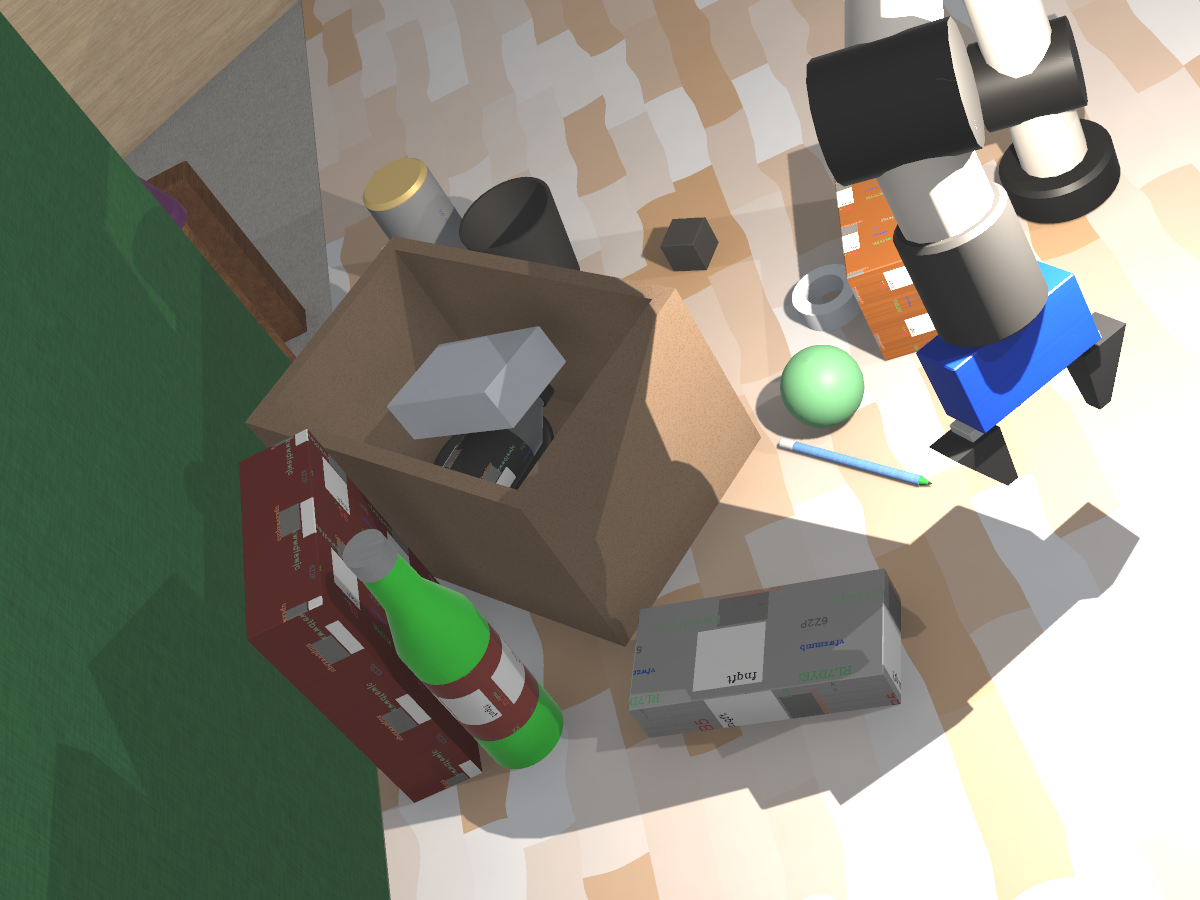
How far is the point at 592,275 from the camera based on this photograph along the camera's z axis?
1272 mm

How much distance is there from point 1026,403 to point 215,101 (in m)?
2.780

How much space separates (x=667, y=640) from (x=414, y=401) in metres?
0.297

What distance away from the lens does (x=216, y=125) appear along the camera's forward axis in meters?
3.621

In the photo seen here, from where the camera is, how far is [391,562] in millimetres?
1098

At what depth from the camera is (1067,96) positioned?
1.261 metres

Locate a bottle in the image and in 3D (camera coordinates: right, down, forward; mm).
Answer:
(459, 656), at (-92, 136, 1143)

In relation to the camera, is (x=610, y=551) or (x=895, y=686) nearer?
(x=895, y=686)

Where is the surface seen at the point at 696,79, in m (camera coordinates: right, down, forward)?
(0.093, -0.357, 1.673)

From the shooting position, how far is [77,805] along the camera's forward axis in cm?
153.0

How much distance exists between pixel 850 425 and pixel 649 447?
0.168m

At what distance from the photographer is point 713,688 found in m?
1.157

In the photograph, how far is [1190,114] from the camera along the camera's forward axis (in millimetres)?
1358

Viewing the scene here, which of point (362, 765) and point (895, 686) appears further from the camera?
point (362, 765)

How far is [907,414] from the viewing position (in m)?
1.288

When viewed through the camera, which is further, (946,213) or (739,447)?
(739,447)

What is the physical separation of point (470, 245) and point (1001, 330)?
0.695 m

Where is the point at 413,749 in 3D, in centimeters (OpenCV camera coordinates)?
(-13.0, 20.9, 121.3)
